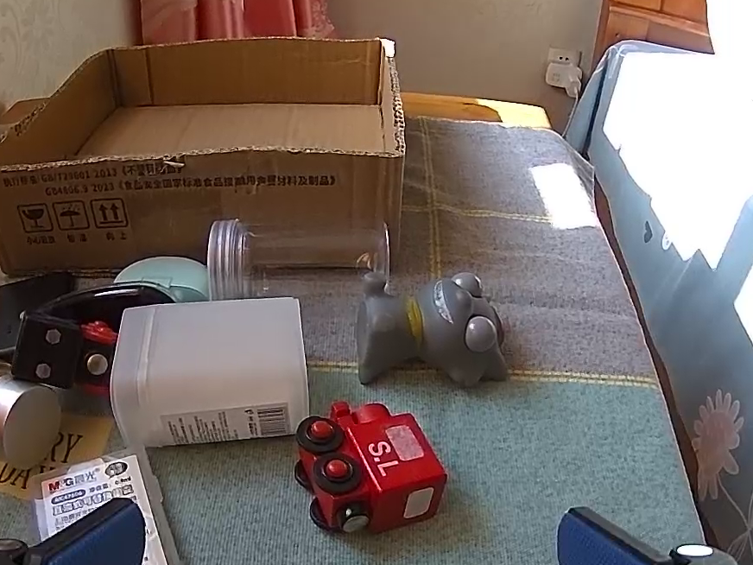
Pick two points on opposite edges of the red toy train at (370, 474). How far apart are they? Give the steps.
Real size ≈ 5.3 cm
Edges: (370, 403), (370, 531)
Size in pixels = 531 - 403 = 128 px
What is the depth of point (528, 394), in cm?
30.8
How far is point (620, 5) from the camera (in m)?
1.17
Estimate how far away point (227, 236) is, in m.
0.31
